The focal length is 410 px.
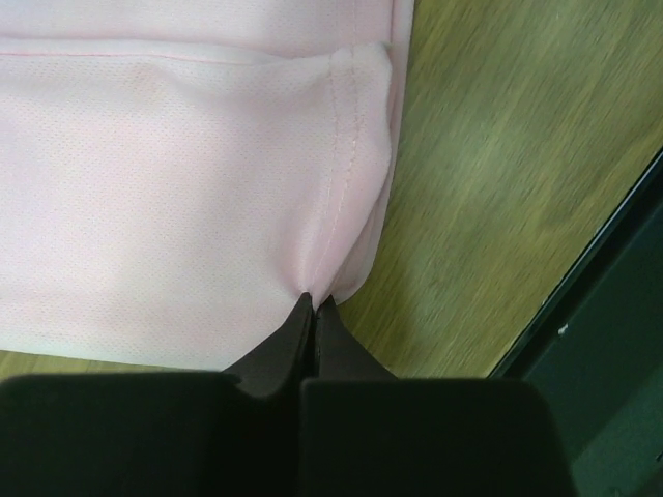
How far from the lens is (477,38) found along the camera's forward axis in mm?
131

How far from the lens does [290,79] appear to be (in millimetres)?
131

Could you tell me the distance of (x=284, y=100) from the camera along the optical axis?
13.4 cm

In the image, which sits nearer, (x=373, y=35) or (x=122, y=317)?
(x=373, y=35)

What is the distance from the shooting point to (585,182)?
0.452 feet

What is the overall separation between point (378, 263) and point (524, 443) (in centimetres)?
11.9

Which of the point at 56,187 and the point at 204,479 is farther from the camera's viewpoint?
the point at 56,187

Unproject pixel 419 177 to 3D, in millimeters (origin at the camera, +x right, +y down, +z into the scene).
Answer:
(30, -26, 141)

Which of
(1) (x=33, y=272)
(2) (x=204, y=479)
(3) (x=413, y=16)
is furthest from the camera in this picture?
(1) (x=33, y=272)

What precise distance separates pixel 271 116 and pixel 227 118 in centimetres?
1.5

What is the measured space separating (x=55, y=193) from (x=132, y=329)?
5.8cm

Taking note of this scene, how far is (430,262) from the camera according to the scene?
0.483 ft

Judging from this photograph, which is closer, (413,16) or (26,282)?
(413,16)

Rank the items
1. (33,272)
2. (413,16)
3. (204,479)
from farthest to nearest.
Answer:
(33,272), (413,16), (204,479)

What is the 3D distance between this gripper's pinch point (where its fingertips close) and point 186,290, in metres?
0.050

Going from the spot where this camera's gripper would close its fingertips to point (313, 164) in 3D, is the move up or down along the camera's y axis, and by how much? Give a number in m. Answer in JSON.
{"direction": "up", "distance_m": 0.050}

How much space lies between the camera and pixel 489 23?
129mm

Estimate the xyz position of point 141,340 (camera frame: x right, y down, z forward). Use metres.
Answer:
(-0.077, 0.034, 0.160)

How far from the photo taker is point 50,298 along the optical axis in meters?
0.157

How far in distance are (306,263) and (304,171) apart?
33 millimetres

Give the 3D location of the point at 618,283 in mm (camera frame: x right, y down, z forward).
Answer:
(102, 11, 144)

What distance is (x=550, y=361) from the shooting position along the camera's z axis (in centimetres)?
15.2

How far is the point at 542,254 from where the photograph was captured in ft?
0.472

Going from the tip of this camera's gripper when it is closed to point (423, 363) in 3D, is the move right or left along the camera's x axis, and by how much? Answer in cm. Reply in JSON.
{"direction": "right", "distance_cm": 4.1}

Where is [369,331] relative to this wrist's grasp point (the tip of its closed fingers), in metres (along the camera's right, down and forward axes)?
(0.020, 0.011, 0.005)

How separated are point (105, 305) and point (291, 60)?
115 mm

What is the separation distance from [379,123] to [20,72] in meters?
0.124
